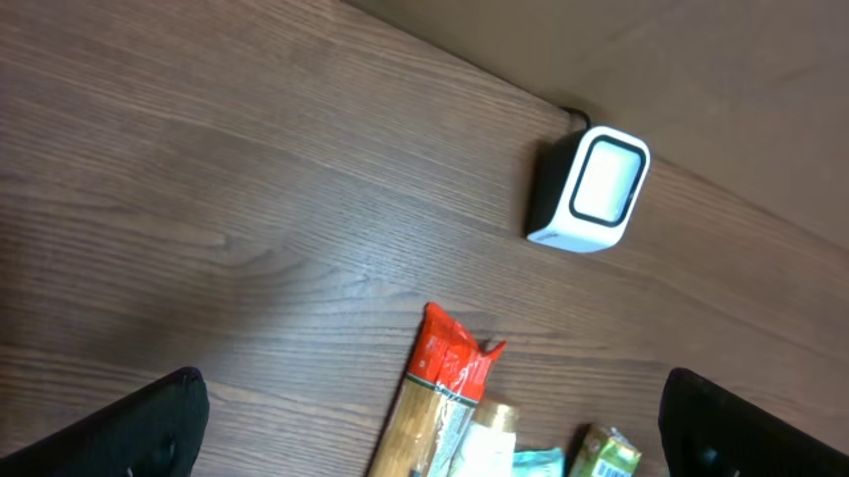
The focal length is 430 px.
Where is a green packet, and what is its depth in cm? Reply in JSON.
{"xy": [608, 455], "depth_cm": 46.3}
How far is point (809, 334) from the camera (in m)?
0.657
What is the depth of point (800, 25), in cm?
32.8
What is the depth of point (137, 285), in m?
0.352
